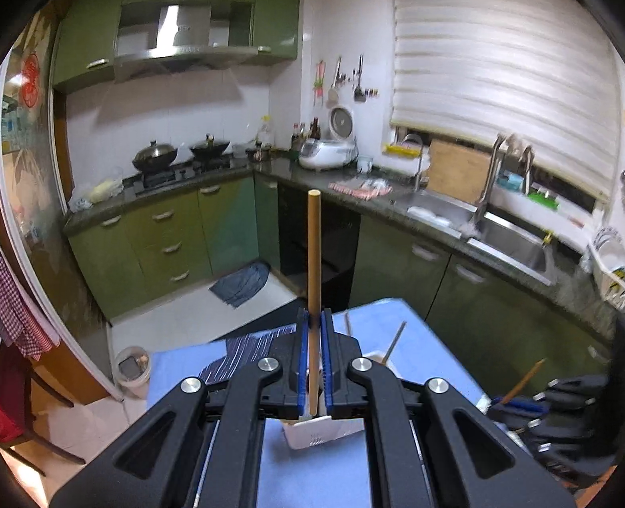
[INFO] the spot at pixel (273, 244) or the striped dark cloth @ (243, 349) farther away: the spot at pixel (273, 244)
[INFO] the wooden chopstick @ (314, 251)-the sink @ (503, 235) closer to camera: the wooden chopstick
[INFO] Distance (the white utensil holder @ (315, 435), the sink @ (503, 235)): 1008 millimeters
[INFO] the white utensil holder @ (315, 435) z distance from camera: 248 millimeters
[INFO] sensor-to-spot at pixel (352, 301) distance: 1217 millimeters
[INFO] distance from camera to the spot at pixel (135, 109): 1173 millimeters
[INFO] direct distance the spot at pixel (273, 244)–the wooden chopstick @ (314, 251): 1580 millimeters
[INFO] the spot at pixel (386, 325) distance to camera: 524 millimeters
